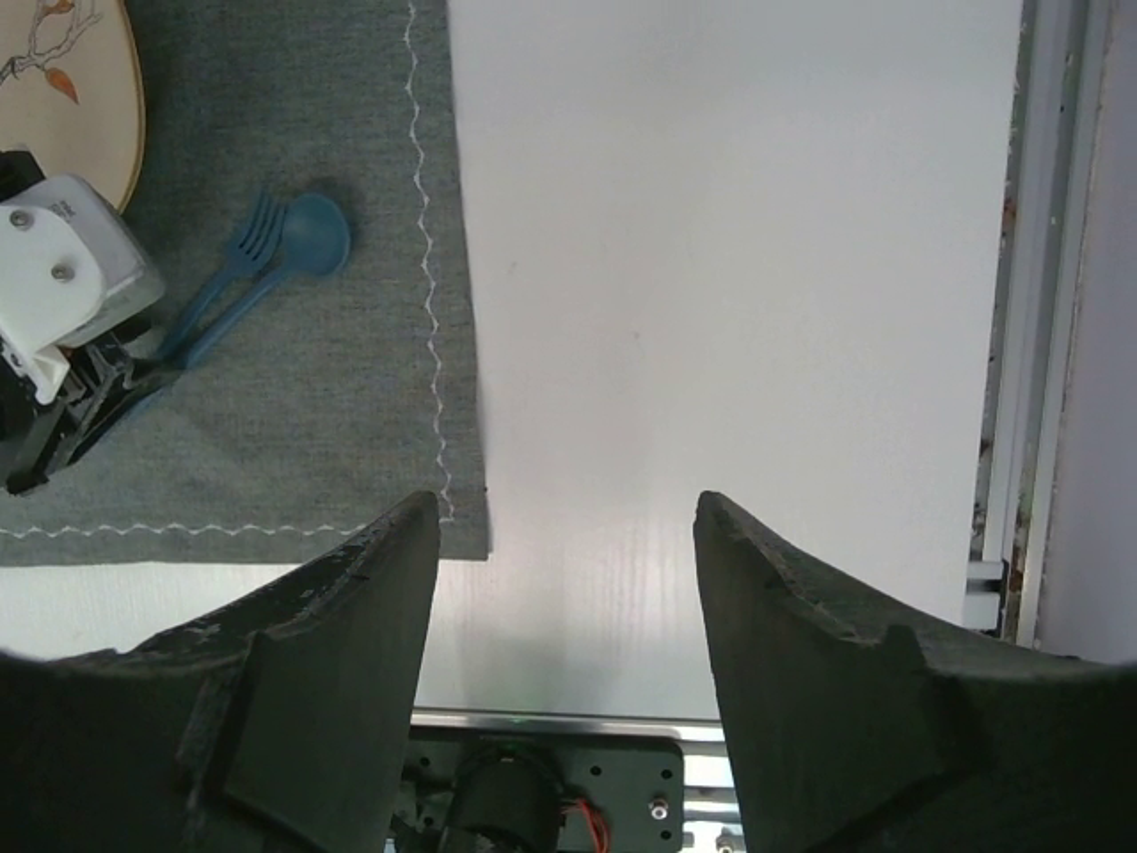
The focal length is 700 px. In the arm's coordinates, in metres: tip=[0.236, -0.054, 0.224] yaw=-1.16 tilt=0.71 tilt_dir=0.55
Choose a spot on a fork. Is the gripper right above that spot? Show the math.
Fork: pixel (254, 240)
Where the gripper would land: (615, 378)
Gap right in the image ~ -0.193 m
Gap up in the image ~ 0.071 m
Image right, in the arm's axes = (cos(yaw), sin(yaw)) = (cos(-1.16), sin(-1.16)) = (0.399, -0.917)
Image up, in the arm's axes = (-sin(yaw), cos(yaw)) = (0.917, 0.399)
Move = gap right * image right + gap up * image up = -0.193 * (0.399, -0.917) + 0.071 * (0.917, 0.399) = (-0.012, 0.205) m
Target = tip + move = (0.236, -0.054) + (-0.012, 0.205) = (0.224, 0.151) m
Length of the move = sqrt((-0.012)**2 + 0.205**2) = 0.205 m
Lined up (within 0.02 m)? 0.205 >= 0.02, so no
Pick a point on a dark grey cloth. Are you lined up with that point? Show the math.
Dark grey cloth: pixel (306, 425)
Where the gripper would land: (615, 378)
Gap right in the image ~ -0.172 m
Gap up in the image ~ -0.029 m
Image right, in the arm's axes = (cos(yaw), sin(yaw)) = (cos(-1.16), sin(-1.16)) = (0.399, -0.917)
Image up, in the arm's axes = (-sin(yaw), cos(yaw)) = (0.917, 0.399)
Move = gap right * image right + gap up * image up = -0.172 * (0.399, -0.917) + (-0.029) * (0.917, 0.399) = (-0.095, 0.146) m
Target = tip + move = (0.236, -0.054) + (-0.095, 0.146) = (0.141, 0.092) m
Length of the move = sqrt((-0.095)**2 + 0.146**2) = 0.174 m
Lined up (within 0.02 m)? 0.174 >= 0.02, so no
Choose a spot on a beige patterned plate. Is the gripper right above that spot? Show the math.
Beige patterned plate: pixel (73, 111)
Where the gripper would land: (615, 378)
Gap right in the image ~ -0.280 m
Gap up in the image ~ 0.135 m
Image right, in the arm's axes = (cos(yaw), sin(yaw)) = (cos(-1.16), sin(-1.16)) = (0.399, -0.917)
Image up, in the arm's axes = (-sin(yaw), cos(yaw)) = (0.917, 0.399)
Move = gap right * image right + gap up * image up = -0.280 * (0.399, -0.917) + 0.135 * (0.917, 0.399) = (0.012, 0.311) m
Target = tip + move = (0.236, -0.054) + (0.012, 0.311) = (0.248, 0.257) m
Length of the move = sqrt(0.012**2 + 0.311**2) = 0.311 m
Lined up (within 0.02 m)? 0.311 >= 0.02, so no
